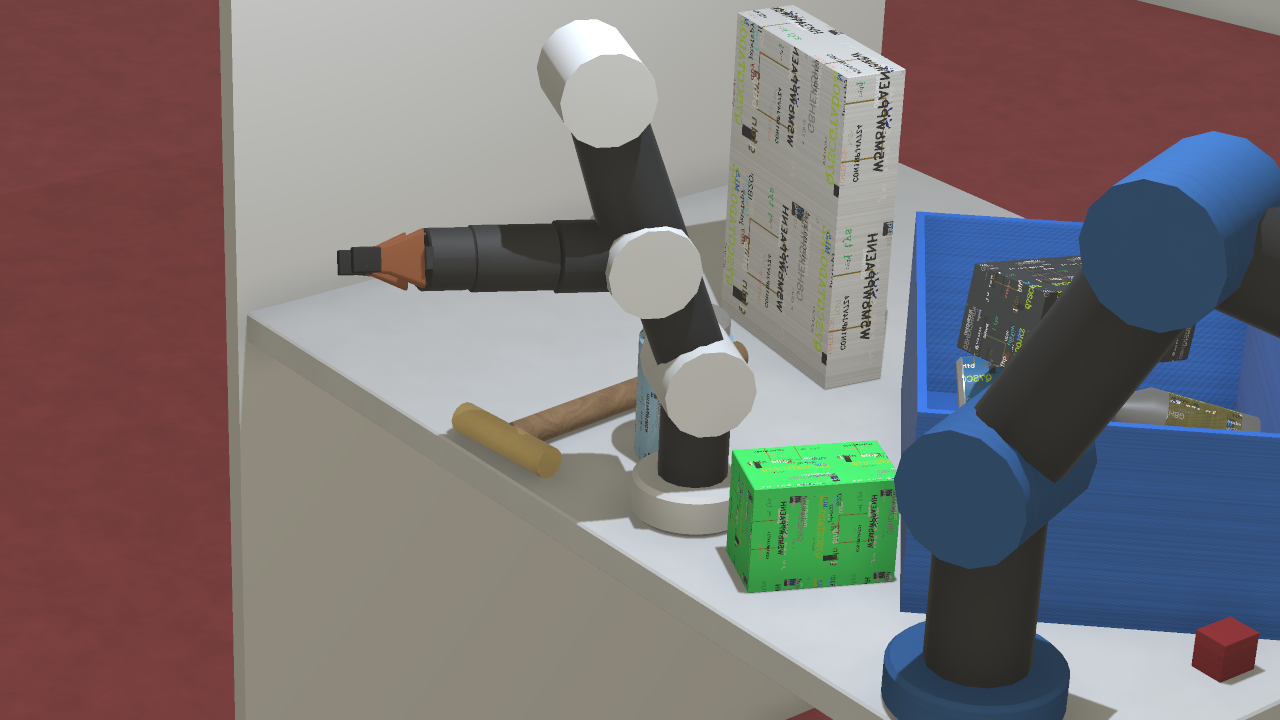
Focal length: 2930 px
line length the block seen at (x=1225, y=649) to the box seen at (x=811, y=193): 2 ft
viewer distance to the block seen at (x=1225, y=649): 7 ft
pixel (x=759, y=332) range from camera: 9 ft
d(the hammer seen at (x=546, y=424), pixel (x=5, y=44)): 11 ft
